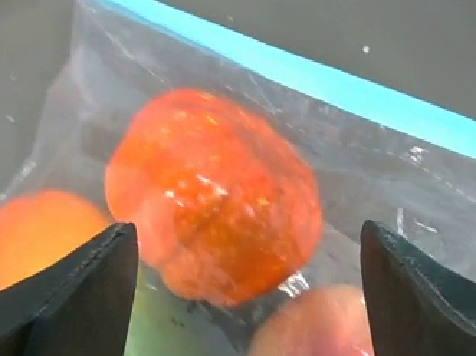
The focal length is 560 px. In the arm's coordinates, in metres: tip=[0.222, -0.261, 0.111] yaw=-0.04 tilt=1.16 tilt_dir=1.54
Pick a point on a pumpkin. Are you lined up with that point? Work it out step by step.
Pumpkin: pixel (217, 194)
Where the gripper would land if it went straight down: (248, 248)
Gap right in the picture ≈ -0.010 m
Gap up in the picture ≈ 0.016 m
Picture right, in the arm's axes = (cos(yaw), sin(yaw)) = (cos(-0.04), sin(-0.04)) = (0.999, -0.040)
Picture up, in the arm's axes = (-sin(yaw), cos(yaw)) = (0.040, 0.999)
Move = gap right · picture right + gap up · picture up = -0.010 · (0.999, -0.040) + 0.016 · (0.040, 0.999) = (-0.009, 0.016) m
Goal = tip + move = (0.222, -0.261) + (-0.009, 0.016) = (0.213, -0.245) m
Length of the move = √((-0.009)² + 0.016²) = 0.018 m
Lined up (within 0.02 m)? 0.018 < 0.02, so yes
